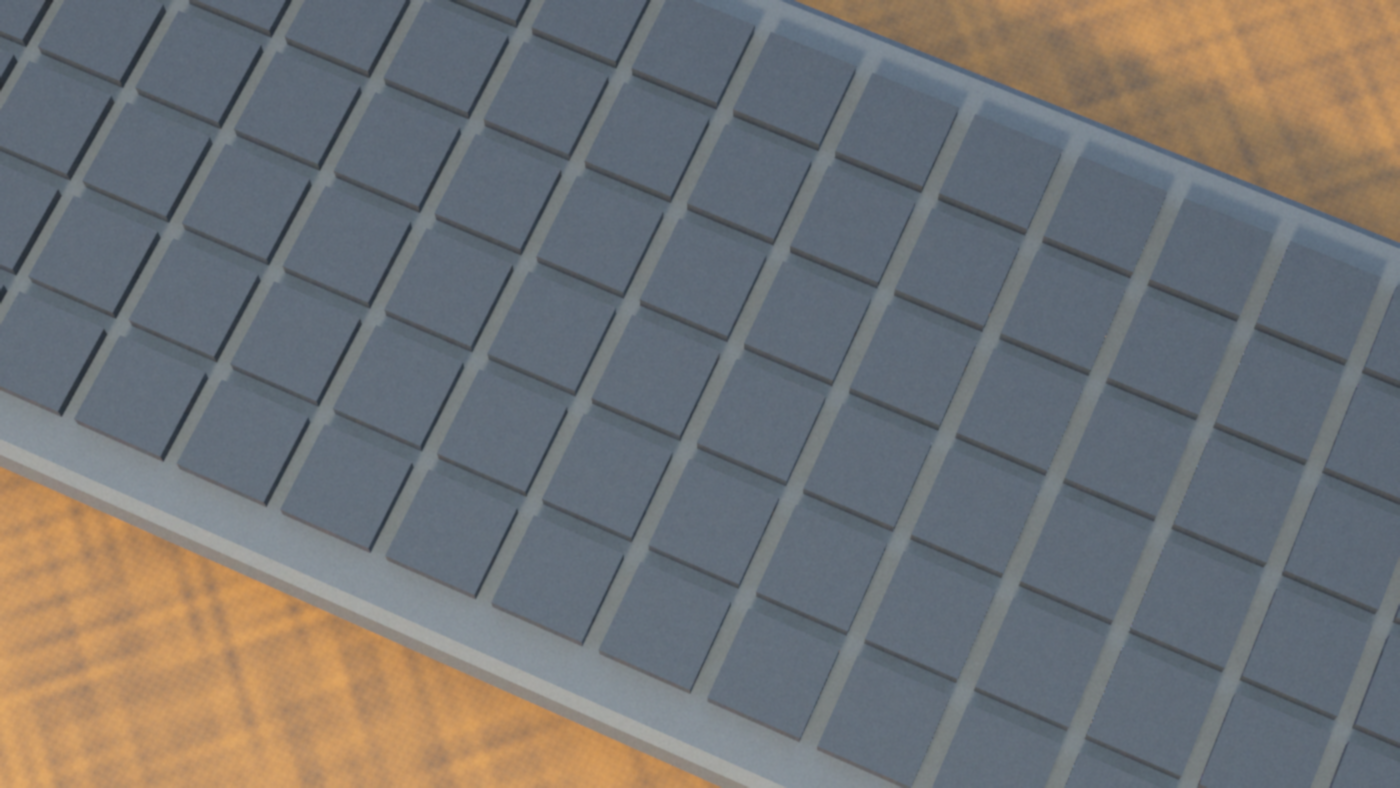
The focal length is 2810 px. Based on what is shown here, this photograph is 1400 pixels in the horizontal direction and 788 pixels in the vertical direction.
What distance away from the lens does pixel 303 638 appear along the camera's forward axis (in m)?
0.467

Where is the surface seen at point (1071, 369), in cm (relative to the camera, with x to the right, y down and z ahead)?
(6.2, -0.4, 46.7)

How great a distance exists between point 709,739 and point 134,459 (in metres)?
0.105

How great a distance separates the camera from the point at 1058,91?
1.636 ft

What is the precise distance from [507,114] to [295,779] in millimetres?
117

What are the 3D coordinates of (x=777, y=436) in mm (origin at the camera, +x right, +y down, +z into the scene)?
(13, 7, 460)

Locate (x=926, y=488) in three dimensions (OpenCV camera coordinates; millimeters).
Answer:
(37, 15, 460)

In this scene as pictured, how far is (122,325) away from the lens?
47.0 centimetres

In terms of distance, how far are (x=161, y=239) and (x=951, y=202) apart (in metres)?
0.134

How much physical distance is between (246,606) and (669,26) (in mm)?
122

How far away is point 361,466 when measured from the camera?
0.459 meters

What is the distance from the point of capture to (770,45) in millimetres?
483

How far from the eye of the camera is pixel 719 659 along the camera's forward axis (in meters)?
0.451

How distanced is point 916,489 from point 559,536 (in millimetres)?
59

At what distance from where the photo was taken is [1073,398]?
46.2 centimetres

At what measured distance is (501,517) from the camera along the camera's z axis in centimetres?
45.6

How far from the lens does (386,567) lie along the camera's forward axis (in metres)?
0.456

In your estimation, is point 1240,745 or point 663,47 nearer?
point 1240,745

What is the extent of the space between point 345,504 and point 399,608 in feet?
0.063
